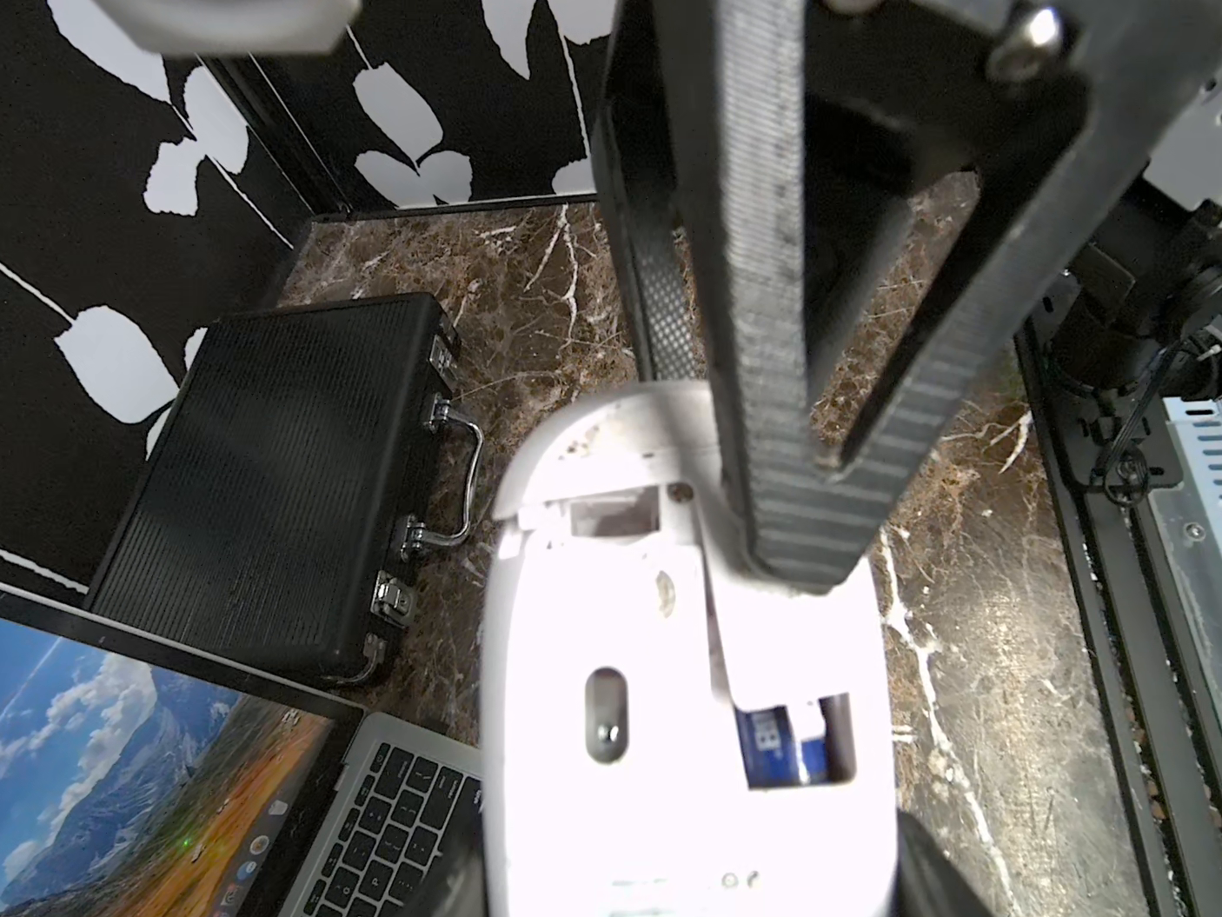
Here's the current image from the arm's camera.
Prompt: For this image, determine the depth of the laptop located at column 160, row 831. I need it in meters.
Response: The camera is 0.308 meters from the laptop located at column 160, row 831.

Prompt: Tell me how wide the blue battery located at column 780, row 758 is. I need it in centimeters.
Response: Somewhere near 1.1 centimeters.

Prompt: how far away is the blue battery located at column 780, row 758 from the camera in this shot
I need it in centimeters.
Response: 7.7 centimeters from the camera.

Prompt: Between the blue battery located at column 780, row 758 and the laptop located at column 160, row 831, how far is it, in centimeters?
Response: About 39.4 centimeters apart.

